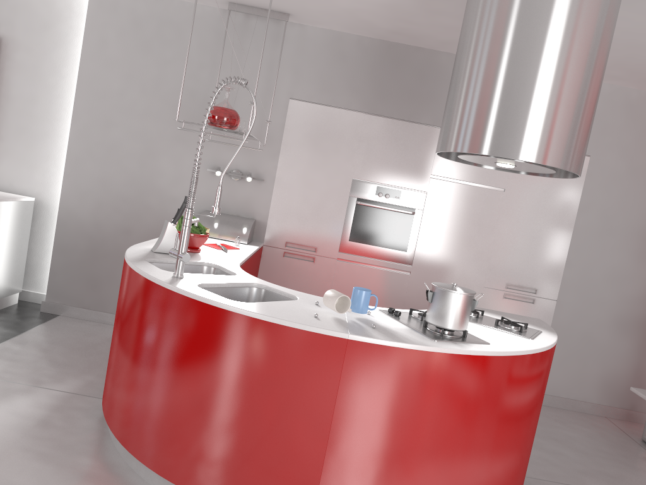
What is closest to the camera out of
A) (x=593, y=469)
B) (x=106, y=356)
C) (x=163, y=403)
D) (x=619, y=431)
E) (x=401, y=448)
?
(x=401, y=448)

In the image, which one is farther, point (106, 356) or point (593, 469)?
point (106, 356)

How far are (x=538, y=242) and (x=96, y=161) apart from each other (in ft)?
11.7

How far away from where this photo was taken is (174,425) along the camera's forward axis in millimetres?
2293

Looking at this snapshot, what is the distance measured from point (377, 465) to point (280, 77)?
311cm

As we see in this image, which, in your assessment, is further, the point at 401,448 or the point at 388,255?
the point at 388,255

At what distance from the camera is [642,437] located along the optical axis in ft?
13.6

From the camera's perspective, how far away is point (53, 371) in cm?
340

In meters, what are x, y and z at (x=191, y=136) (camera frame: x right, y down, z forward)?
(-1.03, -0.83, 4.39)

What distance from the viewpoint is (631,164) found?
439cm

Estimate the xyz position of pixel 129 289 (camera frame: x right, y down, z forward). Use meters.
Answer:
(-0.91, 0.22, 2.62)

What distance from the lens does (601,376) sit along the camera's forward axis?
4.56 m

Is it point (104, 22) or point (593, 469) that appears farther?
point (104, 22)

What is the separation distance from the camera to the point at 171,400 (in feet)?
7.56

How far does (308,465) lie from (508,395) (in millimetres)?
894

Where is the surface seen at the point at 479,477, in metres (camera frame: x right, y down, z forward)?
(0.66, 0.99, 2.35)

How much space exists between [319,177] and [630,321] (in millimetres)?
2758

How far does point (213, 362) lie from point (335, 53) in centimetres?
291

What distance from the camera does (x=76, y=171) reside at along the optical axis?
14.5 feet

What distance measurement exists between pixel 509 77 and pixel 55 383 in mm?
2911

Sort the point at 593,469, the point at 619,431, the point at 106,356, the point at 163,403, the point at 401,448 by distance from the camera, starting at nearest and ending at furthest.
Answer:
the point at 401,448 < the point at 163,403 < the point at 593,469 < the point at 106,356 < the point at 619,431

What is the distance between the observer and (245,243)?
415cm

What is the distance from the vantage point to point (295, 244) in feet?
14.7
